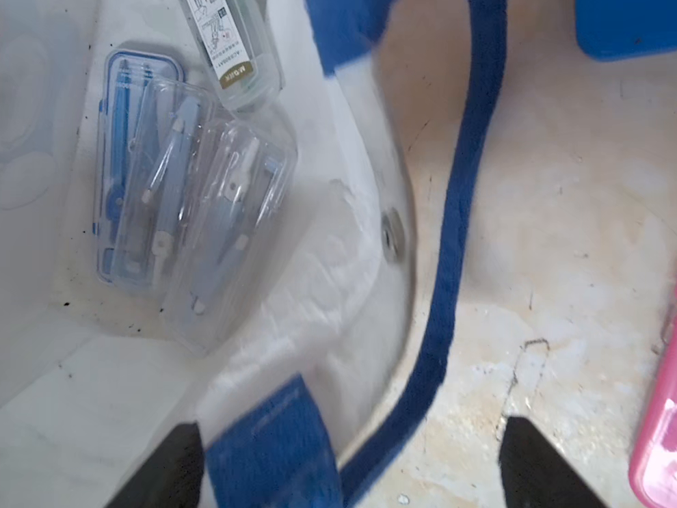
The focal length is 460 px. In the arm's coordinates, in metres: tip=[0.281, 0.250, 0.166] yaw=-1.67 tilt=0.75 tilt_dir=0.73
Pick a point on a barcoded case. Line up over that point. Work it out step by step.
Barcoded case: pixel (215, 11)
Spot straight below the gripper: (524, 315)
Offset right in the picture ≈ -0.159 m
Offset up in the picture ≈ 0.155 m
Picture right, in the arm's axes = (cos(yaw), sin(yaw)) = (cos(-1.67), sin(-1.67)) = (-0.099, -0.995)
Picture up, in the arm's axes = (-sin(yaw), cos(yaw)) = (0.995, -0.099)
Move = offset right × picture right + offset up × picture up = -0.159 × (-0.099, -0.995) + 0.155 × (0.995, -0.099) = (0.170, 0.143) m
New position = tip + move = (0.281, 0.250) + (0.170, 0.143) = (0.451, 0.393) m
Length of the move = √(0.170² + 0.143²) = 0.222 m
Lined up already (within 0.02 m)? 0.222 ≥ 0.02, so no
